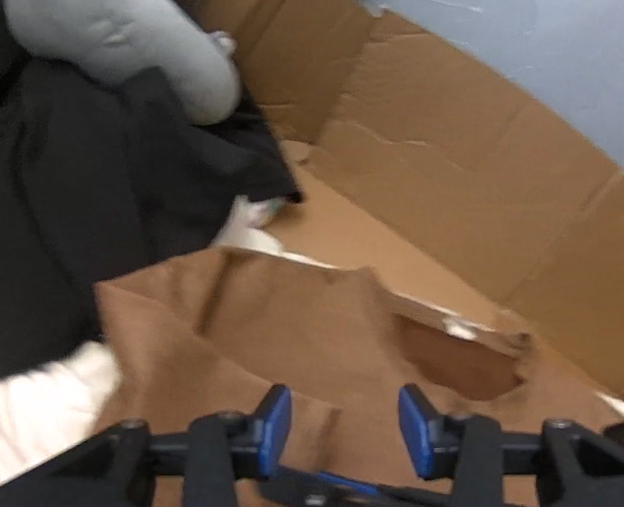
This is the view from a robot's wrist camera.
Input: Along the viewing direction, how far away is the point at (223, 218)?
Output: Approximately 29.3 cm
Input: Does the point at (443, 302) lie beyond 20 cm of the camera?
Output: Yep
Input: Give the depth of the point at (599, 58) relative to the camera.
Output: Approximately 38.8 cm
